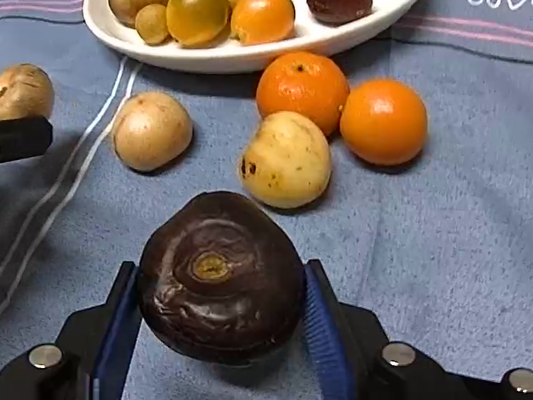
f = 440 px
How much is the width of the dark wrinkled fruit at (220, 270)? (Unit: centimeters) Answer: 4.3
